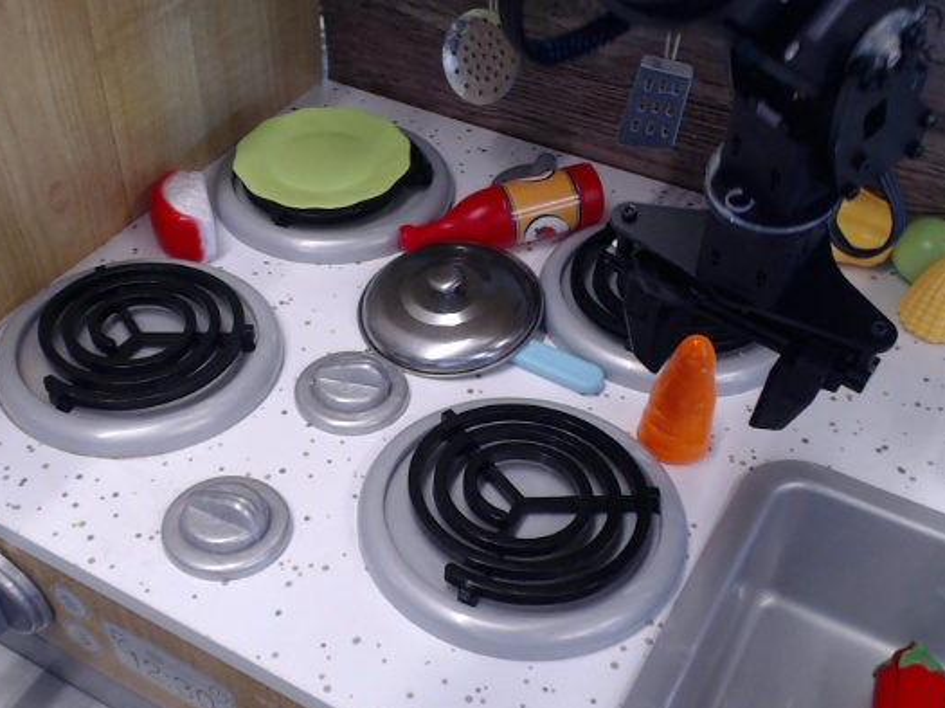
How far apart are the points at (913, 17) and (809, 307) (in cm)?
11.1
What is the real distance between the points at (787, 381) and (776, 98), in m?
0.111
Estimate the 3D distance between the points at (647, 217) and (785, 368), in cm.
7.0
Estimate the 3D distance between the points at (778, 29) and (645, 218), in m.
0.137
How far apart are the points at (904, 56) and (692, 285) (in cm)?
12.9
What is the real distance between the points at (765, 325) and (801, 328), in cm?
1.2
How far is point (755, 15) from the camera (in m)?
0.239
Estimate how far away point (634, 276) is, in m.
0.388
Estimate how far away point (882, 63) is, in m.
0.264
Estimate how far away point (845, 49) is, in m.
0.258
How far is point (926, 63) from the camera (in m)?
0.300
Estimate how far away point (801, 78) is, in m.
0.260
